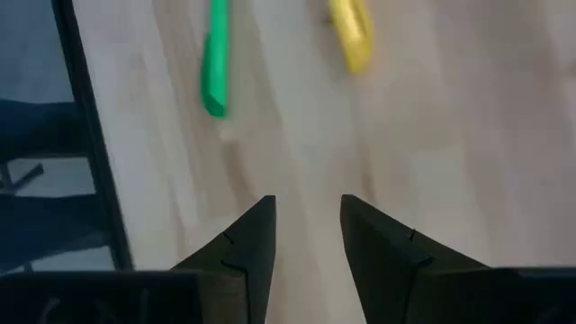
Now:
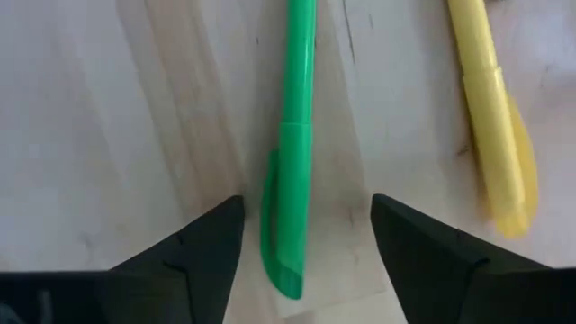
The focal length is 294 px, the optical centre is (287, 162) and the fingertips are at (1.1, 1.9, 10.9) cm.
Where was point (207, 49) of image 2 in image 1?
out of view
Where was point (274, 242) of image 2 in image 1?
[207, 83]
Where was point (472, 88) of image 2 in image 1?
out of view
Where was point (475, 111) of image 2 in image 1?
out of view
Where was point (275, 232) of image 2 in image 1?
[208, 77]
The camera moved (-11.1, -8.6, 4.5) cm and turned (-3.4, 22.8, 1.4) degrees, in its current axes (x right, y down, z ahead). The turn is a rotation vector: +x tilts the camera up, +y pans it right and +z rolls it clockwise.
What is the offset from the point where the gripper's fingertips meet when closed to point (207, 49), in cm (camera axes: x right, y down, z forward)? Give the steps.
Match in image 1: out of view, so can't triangulate
Depth ≈ 10.2 cm
Right of the camera = (x − centre x) × depth ÷ focal length = (207 − 287) × 10.2 ÷ 294 = -2.8 cm
Down from the camera = (y − centre y) × depth ÷ focal length = (49 − 162) × 10.2 ÷ 294 = -3.9 cm
Offset = (right, down, depth) − fingertips = (-2.8, -3.9, 10.2) − (1.1, 1.9, 10.9) = (-3.9, -5.8, -0.7) cm
Would closing now pinch that exact spot? no
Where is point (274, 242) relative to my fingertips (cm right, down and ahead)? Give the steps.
Match in image 1: (207, 83)
Lens distortion: small
Corrected for the turn = (207, 83) rotated by (3.4, -22.8, -1.4) degrees = (51, 47)
Shift in x = 51 − 274 = -223 px
Pixels from centre = 51 − 287 = -236 px
Depth = (focal length × move right − pixels from centre × move ahead) ÷ shift = (294 × (-11.1) − (-236) × 4.5) ÷ (-223) = (-3263.4 − (-1062)) ÷ (-223) = -2201.4 ÷ (-223) = 9.9 cm
Right of the camera = (x − centre x) × depth ÷ focal length = (274 − 287) × 9.9 ÷ 294 = -0.4 cm
Down from the camera = (y − centre y) × depth ÷ focal length = (242 − 162) × 9.9 ÷ 294 = 2.7 cm
Offset = (right, down, depth) − fingertips = (-0.4, 2.7, 9.9) − (1.1, 1.9, 10.9) = (-1.5, 0.8, -1.0) cm
Would closing now pinch that exact spot? yes
